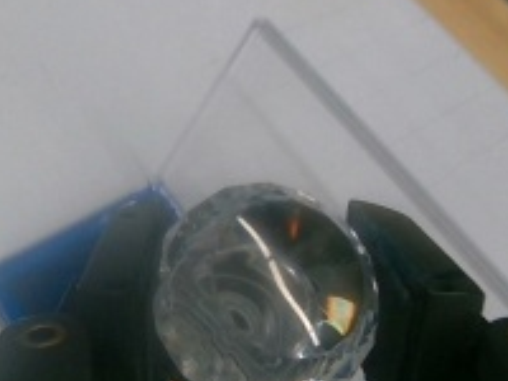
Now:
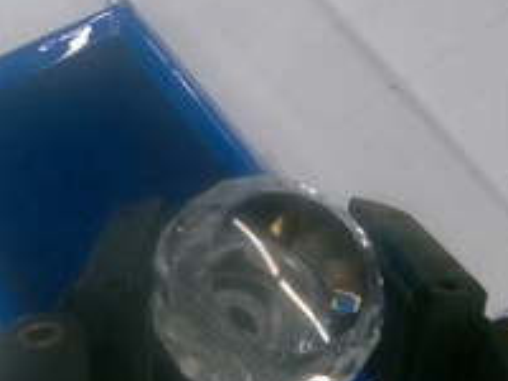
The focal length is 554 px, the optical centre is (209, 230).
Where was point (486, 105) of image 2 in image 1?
hidden
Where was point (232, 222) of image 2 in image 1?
moved
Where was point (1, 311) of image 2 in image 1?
out of view
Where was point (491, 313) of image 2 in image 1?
out of view
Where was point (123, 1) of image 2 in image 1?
[157, 181]
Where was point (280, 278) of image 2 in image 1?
moved
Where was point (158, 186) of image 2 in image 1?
hidden
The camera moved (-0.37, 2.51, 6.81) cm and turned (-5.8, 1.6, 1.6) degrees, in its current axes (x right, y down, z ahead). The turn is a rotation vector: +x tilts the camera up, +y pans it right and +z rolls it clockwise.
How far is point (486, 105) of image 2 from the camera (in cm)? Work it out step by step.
In image 1: hidden, so can't triangulate
Depth by eye ≈ 20.4 cm
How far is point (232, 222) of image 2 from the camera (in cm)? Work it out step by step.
In image 1: it moved, so can't triangulate
Depth by eye ≈ 8.6 cm
